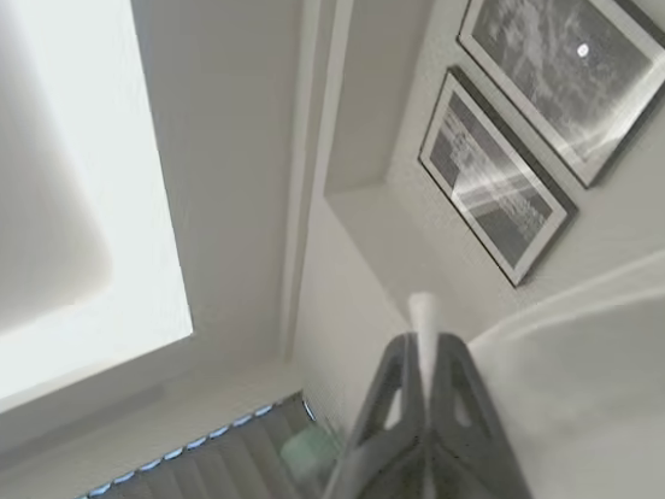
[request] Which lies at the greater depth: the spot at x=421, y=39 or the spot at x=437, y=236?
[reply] From the camera's viewpoint, the farther of the spot at x=421, y=39 and the spot at x=437, y=236 is the spot at x=437, y=236.
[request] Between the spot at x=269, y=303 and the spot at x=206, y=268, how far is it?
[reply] Straight-line distance, the spot at x=206, y=268 to the spot at x=269, y=303: 63 centimeters.
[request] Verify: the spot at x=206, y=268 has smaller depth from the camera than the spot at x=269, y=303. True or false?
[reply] true
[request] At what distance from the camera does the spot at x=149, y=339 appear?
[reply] The depth of the spot at x=149, y=339 is 318 centimeters.
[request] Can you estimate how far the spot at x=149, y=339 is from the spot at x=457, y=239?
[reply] The distance of the spot at x=457, y=239 from the spot at x=149, y=339 is about 180 centimeters.
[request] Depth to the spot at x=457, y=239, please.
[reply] The estimated depth of the spot at x=457, y=239 from the camera is 217 centimeters.
